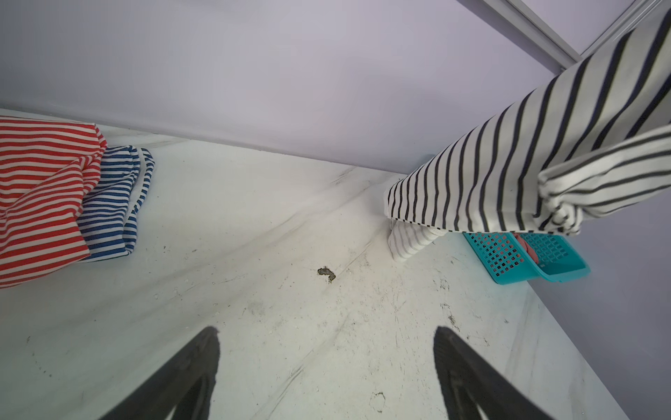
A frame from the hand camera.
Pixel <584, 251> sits 23.0 in from the camera.
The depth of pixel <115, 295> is 10.2 in.
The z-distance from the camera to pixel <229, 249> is 13.6 in.
